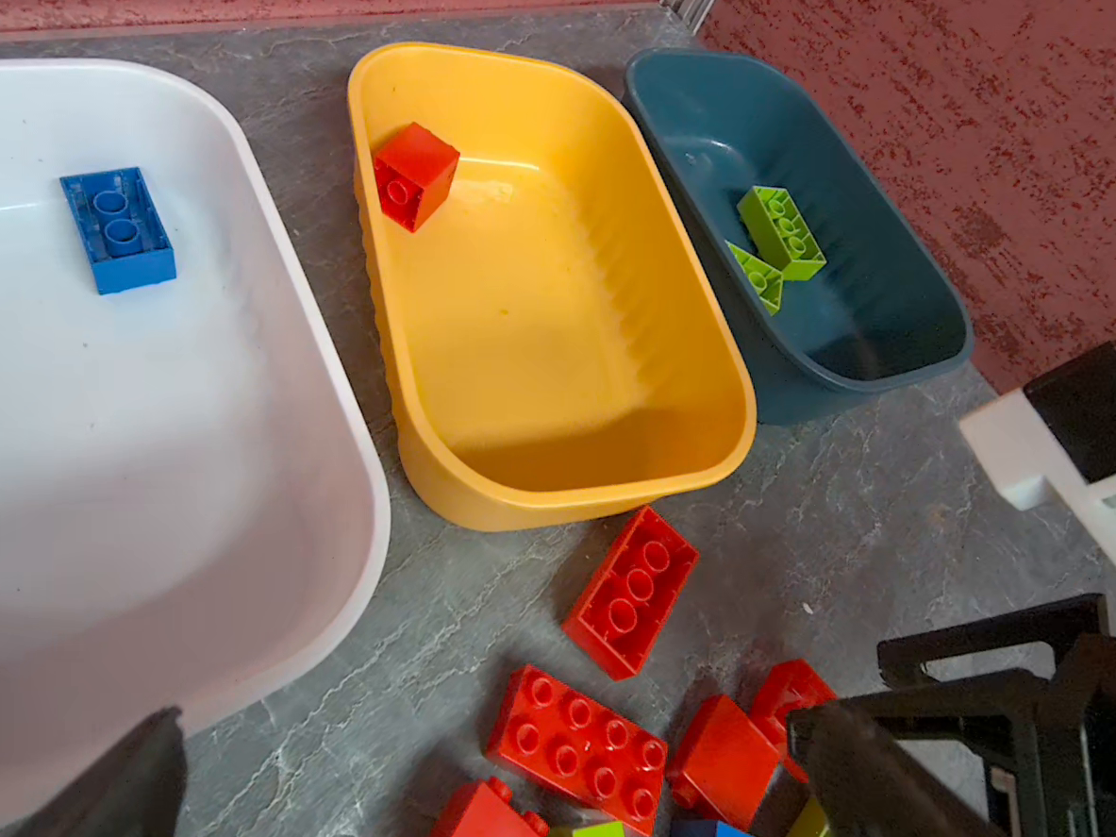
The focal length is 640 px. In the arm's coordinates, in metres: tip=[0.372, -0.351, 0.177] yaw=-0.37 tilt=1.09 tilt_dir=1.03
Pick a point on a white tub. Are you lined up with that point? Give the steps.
White tub: pixel (33, 455)
Spot straight below the gripper: (350, 805)
Error right in the picture ~ -0.132 m
Error up in the picture ~ 0.105 m
Picture right, in the arm's axes = (cos(yaw), sin(yaw)) = (cos(-0.37), sin(-0.37)) = (0.932, -0.362)
Picture up, in the arm's axes = (-sin(yaw), cos(yaw)) = (0.362, 0.932)
Move = error right * picture right + error up * picture up = -0.132 * (0.932, -0.362) + 0.105 * (0.362, 0.932) = (-0.085, 0.146) m
Goal = tip + move = (0.372, -0.351) + (-0.085, 0.146) = (0.287, -0.205) m
Length of the move = sqrt((-0.085)**2 + 0.146**2) = 0.169 m
Lined up (within 0.02 m)? 0.169 >= 0.02, so no
